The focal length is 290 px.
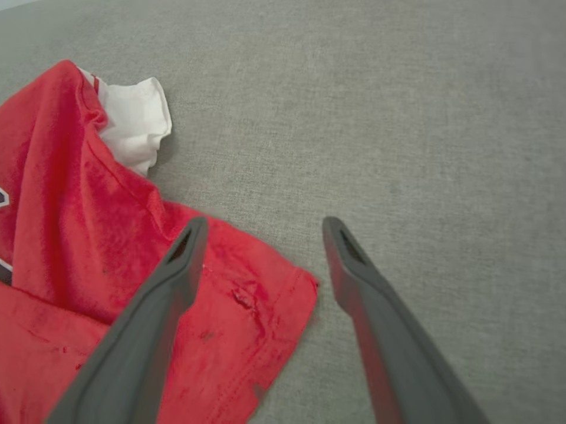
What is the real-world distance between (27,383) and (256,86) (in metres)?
0.239

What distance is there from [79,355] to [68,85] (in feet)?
0.561

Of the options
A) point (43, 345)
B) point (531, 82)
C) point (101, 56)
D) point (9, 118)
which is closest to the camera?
point (43, 345)

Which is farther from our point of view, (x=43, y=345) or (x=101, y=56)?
(x=101, y=56)

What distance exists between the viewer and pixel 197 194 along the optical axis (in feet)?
0.628

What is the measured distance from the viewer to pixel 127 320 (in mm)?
64

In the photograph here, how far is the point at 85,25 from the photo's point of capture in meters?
0.316

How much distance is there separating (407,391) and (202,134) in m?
0.199

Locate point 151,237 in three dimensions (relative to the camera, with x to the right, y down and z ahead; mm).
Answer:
(-80, 15, 169)

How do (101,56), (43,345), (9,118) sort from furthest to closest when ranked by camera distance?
(101,56)
(9,118)
(43,345)

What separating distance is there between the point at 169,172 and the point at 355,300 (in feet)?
0.544

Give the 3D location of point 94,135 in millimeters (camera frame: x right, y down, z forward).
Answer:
(-115, -47, 166)

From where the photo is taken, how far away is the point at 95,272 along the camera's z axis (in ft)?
0.517

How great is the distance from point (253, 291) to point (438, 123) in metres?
0.159

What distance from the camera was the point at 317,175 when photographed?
18.6 cm

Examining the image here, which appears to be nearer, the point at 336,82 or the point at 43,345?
the point at 43,345

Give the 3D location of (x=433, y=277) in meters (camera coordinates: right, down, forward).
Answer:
(0.079, 0.034, 0.158)

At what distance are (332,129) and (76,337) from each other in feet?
0.647

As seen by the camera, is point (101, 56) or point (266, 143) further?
point (101, 56)

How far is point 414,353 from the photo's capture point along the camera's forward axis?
0.213ft

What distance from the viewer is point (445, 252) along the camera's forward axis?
16.2 centimetres

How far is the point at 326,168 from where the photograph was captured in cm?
18.8

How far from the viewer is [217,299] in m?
0.160
